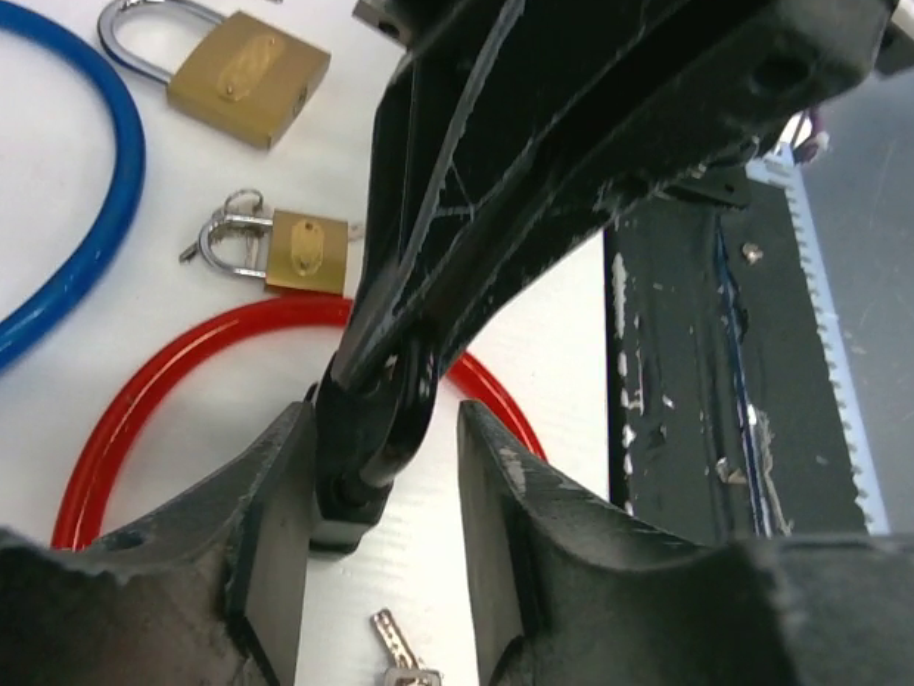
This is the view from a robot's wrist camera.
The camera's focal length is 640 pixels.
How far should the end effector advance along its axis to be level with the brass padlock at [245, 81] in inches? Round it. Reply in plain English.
The fingertips would draw even with the brass padlock at [245, 81] after a forward move of 7 in.
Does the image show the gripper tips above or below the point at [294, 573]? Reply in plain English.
The gripper tips appear above the point at [294, 573] in the image.
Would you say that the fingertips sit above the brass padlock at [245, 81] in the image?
No.
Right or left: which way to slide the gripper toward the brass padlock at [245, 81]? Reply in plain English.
Relative to the gripper, the brass padlock at [245, 81] is on the left.
